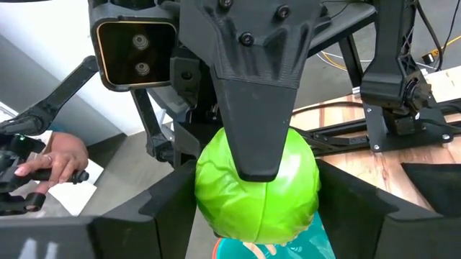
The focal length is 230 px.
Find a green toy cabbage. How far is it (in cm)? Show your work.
Location: (256, 212)
Edges: (195, 186), (319, 186)
Span in the image = 319 - 195 = 124 px
Actual span ~ 4.8 cm
Distance = focal length * actual span / span in the image = 230 * 4.8 / 124 = 8.9 cm
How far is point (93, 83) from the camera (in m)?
3.150
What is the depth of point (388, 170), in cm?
44.3
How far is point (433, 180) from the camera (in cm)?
37.1
